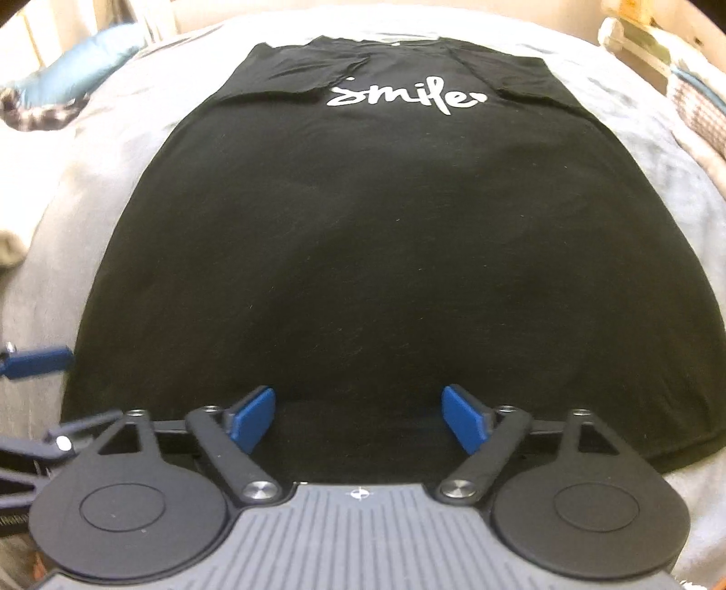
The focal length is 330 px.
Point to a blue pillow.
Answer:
[86,59]

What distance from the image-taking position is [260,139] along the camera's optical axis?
0.849ft

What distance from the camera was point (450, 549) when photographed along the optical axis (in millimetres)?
42

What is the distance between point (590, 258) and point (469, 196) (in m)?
0.094

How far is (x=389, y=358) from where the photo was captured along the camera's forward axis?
0.537 feet

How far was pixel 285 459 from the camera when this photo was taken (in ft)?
0.465

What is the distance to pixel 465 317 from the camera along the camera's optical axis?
0.172 meters

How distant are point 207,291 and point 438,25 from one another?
668 millimetres

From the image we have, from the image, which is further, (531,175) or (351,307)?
(531,175)

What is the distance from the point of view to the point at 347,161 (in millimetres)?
236

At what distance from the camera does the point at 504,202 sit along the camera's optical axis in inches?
8.34

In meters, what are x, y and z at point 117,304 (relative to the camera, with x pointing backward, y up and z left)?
(-0.185, 0.003, 0.162)

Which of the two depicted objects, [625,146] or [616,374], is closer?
[616,374]

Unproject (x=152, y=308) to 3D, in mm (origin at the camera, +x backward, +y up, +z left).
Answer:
(-183, 1, 129)

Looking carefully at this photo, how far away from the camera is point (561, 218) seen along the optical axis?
0.671 feet

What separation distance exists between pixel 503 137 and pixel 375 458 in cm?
27.2

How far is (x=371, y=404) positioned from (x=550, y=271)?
0.132 m

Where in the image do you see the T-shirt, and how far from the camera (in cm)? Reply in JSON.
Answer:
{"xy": [363, 227], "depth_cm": 20.4}

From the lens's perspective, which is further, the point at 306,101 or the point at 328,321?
the point at 306,101
